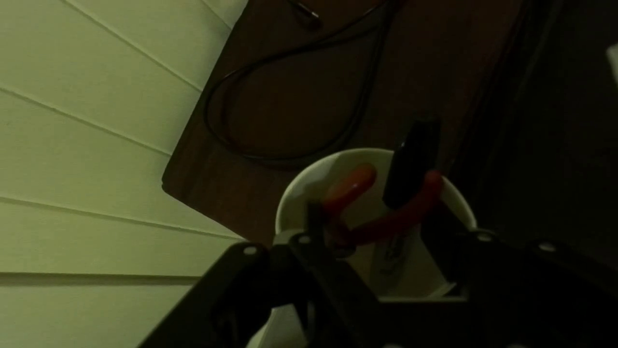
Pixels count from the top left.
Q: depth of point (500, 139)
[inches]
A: Approximately 19.0 in.
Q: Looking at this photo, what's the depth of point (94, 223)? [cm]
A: Approximately 35.9 cm.
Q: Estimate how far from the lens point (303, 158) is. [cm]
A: Approximately 31.5 cm.
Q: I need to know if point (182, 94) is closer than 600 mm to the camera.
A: Yes.
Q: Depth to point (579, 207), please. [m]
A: Approximately 0.427 m.
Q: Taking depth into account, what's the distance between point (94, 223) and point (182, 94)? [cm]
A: Approximately 16.0 cm.
